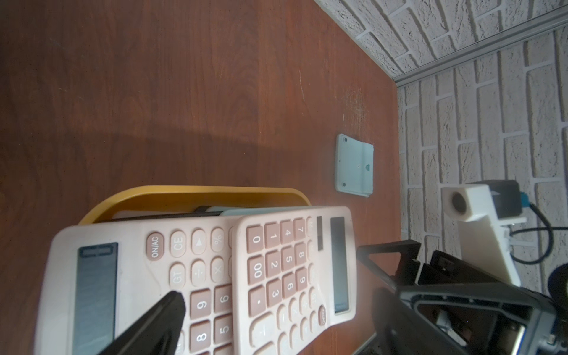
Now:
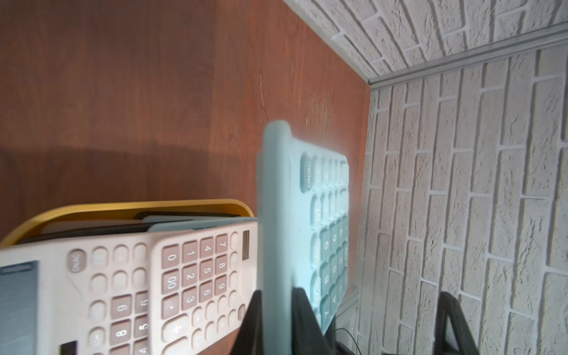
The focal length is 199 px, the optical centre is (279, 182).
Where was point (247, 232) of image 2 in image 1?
[319, 218]
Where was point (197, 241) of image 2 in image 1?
[277, 224]
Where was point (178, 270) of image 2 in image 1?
[262, 256]
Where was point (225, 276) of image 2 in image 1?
[304, 268]
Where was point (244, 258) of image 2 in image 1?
[319, 249]
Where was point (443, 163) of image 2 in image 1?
[492, 151]
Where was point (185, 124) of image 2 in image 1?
[236, 116]
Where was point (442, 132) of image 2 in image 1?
[485, 118]
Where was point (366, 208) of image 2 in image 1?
[407, 210]
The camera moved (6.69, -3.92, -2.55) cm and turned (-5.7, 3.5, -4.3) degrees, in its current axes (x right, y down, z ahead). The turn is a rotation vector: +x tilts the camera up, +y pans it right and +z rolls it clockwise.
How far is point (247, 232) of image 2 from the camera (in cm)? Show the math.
Match in image 1: (319, 218)
Lens distortion: small
With the camera's turn undone = (319, 218) rotated by (5.7, -3.5, 4.3) degrees = (304, 200)
Parallax in x = 304 - 247 = 57 px
Pixels from centre = 304 - 279 = 25 px
Depth = (focal length × move right - pixels from centre × move ahead) / parallax = (199 × 6.69 - 25 × (-2.55)) / 57 = (1331.31 - (-63.75)) / 57 = 1395.06 / 57 = 24.5 cm
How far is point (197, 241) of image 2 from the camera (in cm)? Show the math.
Match in image 1: (277, 224)
Lens distortion: small
With the camera's turn undone = (277, 224) rotated by (5.7, -3.5, 4.3) degrees = (263, 203)
Parallax in x = 263 - 197 = 66 px
Pixels from centre = 263 - 279 = -16 px
Depth = (focal length × move right - pixels from centre × move ahead) / parallax = (199 × 6.69 - (-16) × (-2.55)) / 66 = (1331.31 - 40.8) / 66 = 1290.51 / 66 = 19.6 cm
